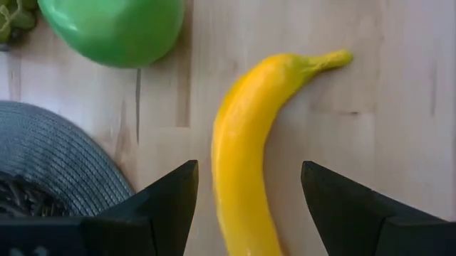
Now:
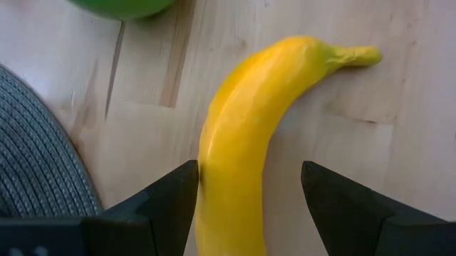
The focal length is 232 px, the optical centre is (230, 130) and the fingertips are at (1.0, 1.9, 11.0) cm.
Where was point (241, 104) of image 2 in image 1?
[236, 119]
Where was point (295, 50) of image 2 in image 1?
[274, 69]
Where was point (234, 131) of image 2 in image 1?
[234, 142]
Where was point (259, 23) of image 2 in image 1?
[246, 46]
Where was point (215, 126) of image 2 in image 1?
[219, 140]
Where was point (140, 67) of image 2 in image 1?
[156, 100]
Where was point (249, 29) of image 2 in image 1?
[238, 52]
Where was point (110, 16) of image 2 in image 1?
[126, 67]
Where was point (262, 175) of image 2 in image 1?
[262, 173]
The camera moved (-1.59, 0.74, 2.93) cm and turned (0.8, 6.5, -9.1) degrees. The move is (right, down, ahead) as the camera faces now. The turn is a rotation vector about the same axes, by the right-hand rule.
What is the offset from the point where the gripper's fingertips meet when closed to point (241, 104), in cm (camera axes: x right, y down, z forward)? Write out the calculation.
Match in image 1: (236, 119)
Lens distortion: small
With the camera's turn undone = (236, 119) rotated by (-0.8, -6.5, 9.1) degrees = (211, 121)
Shift in x = 211 - 241 = -30 px
Pixels from centre = 211 - 230 = -19 px
Depth = (focal length * move right - pixels from centre * move ahead) / shift = (232 * (-1.59) - (-19) * 2.93) / (-30) = (-368.88 - (-55.67)) / (-30) = -313.21 / (-30) = 10.4 cm
Right of the camera = (x - centre x) * depth / focal length = (241 - 230) * 10.4 / 232 = 0.5 cm
Down from the camera = (y - centre y) * depth / focal length = (104 - 130) * 10.4 / 232 = -1.2 cm
From the fingertips = (right, down, depth) - fingertips = (0.5, -1.2, 10.4) - (1.0, 1.9, 11.0) = (-0.5, -3.1, -0.6) cm
Would the fingertips close on that exact spot? no
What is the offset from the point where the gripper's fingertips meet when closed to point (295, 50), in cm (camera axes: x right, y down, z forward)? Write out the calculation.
Match in image 1: (274, 69)
Lens distortion: small
With the camera's turn undone = (274, 69) rotated by (-0.8, -6.5, 9.1) degrees = (256, 79)
Shift in x = 256 - 295 = -39 px
Pixels from centre = 256 - 230 = 26 px
Depth = (focal length * move right - pixels from centre * move ahead) / shift = (232 * (-1.59) - 26 * 2.93) / (-39) = (-368.88 - 76.18) / (-39) = -445.06 / (-39) = 11.4 cm
Right of the camera = (x - centre x) * depth / focal length = (295 - 230) * 11.4 / 232 = 3.2 cm
Down from the camera = (y - centre y) * depth / focal length = (50 - 130) * 11.4 / 232 = -3.9 cm
From the fingertips = (right, down, depth) - fingertips = (3.2, -3.9, 11.4) - (1.0, 1.9, 11.0) = (2.2, -5.8, 0.4) cm
Would the fingertips close on that exact spot? no
